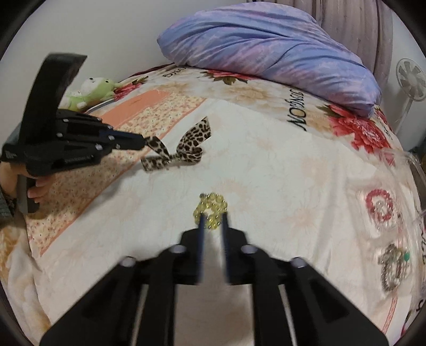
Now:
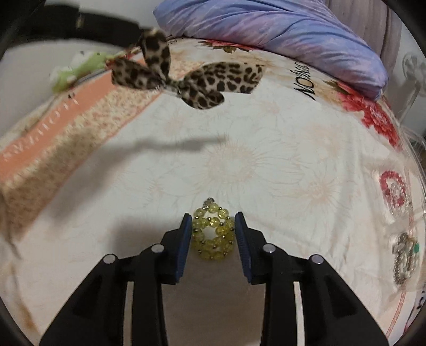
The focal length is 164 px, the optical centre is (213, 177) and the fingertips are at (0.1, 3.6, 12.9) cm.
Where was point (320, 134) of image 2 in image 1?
[308, 164]
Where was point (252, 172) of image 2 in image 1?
[246, 203]
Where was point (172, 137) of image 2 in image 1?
[181, 175]
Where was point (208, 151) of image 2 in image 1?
[210, 186]
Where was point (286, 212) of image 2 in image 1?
[273, 236]
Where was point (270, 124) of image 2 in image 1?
[263, 159]
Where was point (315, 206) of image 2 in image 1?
[299, 229]
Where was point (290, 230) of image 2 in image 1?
[277, 250]
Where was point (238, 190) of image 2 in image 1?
[234, 218]
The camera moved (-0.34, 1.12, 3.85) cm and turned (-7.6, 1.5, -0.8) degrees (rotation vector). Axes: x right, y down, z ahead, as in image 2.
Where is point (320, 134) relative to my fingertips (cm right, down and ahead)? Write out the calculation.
In image 1: (308, 164)
Lens distortion: too large to triangulate
Depth ≈ 17.4 cm
Right of the camera ≈ 13.9 cm
Down from the camera ≈ -5.7 cm
From the fingertips = (right, down, depth) − fingertips = (13.9, -5.7, 17.4) − (0.1, 3.6, 12.9) = (13.8, -9.3, 4.5) cm
Between the fingers? no
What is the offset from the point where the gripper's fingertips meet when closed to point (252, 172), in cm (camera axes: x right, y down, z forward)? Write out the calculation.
In image 1: (246, 203)
Lens distortion: small
With the camera's turn undone = (246, 203) rotated by (7.6, -1.5, 0.8) degrees = (241, 181)
Disparity in x = 241 − 252 = -11 px
Pixels from centre = 241 − 213 = 28 px
Depth = (focal length × move right − pixels from centre × move ahead) / disparity = (164 × (-0.34) − 28 × 3.85) / (-11) = (-55.76 − 107.8) / (-11) = -163.56 / (-11) = 14.9 cm
Right of the camera = (x − centre x) × depth / focal length = (252 − 213) × 14.9 / 164 = 3.5 cm
Down from the camera = (y − centre y) × depth / focal length = (172 − 177) × 14.9 / 164 = -0.5 cm
From the fingertips = (right, down, depth) − fingertips = (3.5, -0.5, 14.9) − (0.1, 3.6, 12.9) = (3.4, -4.1, 2.0) cm
Between the fingers? no
